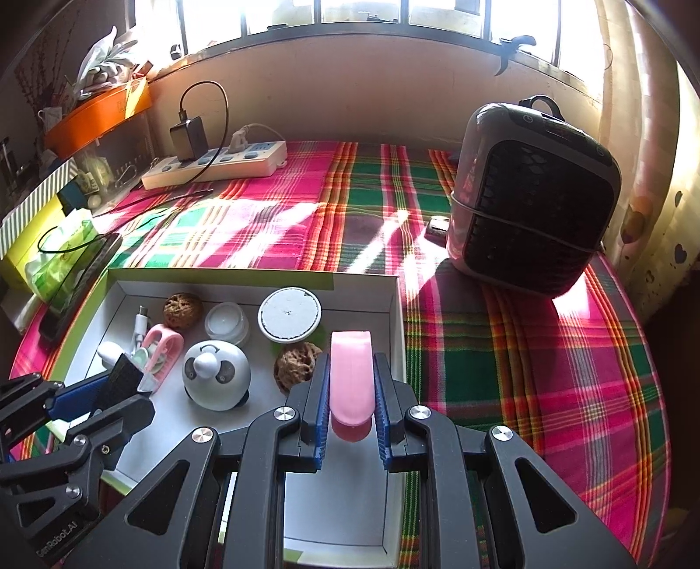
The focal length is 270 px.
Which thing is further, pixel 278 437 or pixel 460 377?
pixel 460 377

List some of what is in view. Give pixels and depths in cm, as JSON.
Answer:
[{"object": "walnut", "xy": [298, 366], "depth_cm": 12.3}, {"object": "white disc", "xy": [289, 314], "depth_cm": 13.6}, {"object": "open box", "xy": [397, 303], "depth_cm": 14.4}, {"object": "pink case", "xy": [351, 377], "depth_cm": 10.1}]

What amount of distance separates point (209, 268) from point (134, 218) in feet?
0.85

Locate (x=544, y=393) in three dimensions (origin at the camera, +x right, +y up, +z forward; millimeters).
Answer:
(129, -65, 133)

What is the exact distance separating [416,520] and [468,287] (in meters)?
0.16

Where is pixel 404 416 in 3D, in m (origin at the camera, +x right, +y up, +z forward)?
(0.018, -0.039, 0.078)

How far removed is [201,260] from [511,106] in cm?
26.1

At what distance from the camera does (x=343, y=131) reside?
1.338 ft

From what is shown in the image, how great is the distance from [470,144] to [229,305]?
0.18 meters

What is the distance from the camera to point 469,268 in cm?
17.9

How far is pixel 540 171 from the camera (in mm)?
111

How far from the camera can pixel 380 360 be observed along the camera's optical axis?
0.11m

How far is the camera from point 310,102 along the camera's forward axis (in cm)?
37.4

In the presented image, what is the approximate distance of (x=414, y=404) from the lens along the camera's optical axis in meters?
0.09

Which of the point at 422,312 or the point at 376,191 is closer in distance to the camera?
the point at 422,312

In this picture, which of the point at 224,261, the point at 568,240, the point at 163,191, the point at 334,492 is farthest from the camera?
the point at 163,191

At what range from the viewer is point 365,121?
390mm

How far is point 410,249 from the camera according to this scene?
21.6cm
